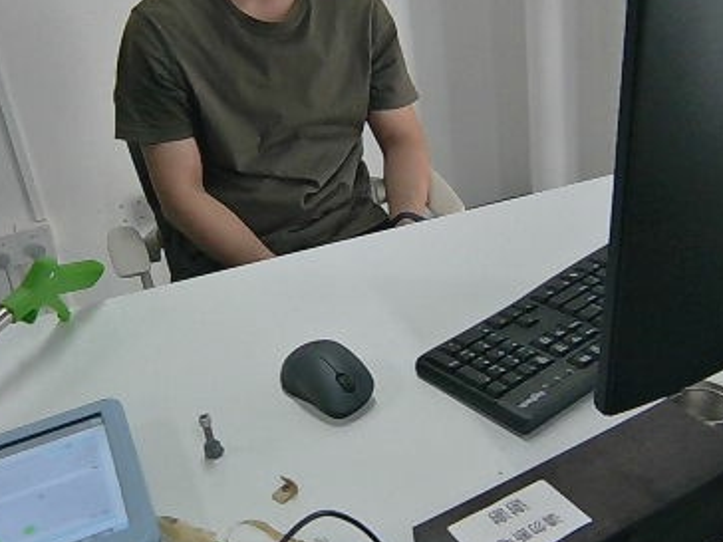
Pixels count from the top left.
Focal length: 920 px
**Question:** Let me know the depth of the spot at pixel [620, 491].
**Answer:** The depth is 24.6 in.

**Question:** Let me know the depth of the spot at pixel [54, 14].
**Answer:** The depth is 81.4 in.

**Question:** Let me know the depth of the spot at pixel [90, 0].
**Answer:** The depth is 81.9 in.

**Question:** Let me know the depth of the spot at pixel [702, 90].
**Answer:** The depth is 19.3 in.

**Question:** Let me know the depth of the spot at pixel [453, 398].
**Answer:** The depth is 33.1 in.

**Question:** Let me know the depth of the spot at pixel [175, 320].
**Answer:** The depth is 40.2 in.

